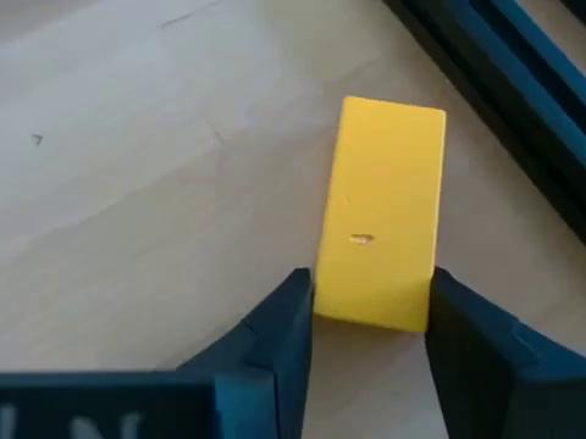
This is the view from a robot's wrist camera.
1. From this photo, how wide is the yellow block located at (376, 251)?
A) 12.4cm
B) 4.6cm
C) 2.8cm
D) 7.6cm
C
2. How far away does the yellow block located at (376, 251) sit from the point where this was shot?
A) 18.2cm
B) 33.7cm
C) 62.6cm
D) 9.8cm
D
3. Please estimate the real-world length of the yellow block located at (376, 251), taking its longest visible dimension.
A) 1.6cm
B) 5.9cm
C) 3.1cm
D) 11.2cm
B
